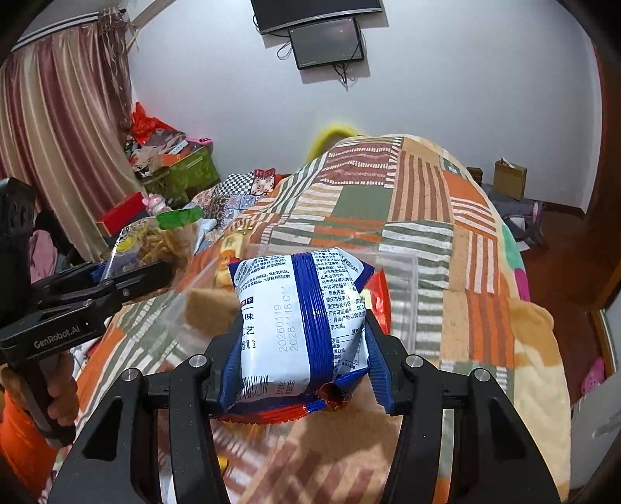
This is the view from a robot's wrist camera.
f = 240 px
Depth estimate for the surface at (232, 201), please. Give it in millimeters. 1030 millimeters
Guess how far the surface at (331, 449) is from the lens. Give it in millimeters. 160 millimeters
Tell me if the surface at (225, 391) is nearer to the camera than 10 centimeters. yes
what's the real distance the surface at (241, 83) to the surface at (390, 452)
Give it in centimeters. 182.0 centimeters
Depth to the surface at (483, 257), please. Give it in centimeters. 32.3 centimeters
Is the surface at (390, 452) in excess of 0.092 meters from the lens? yes
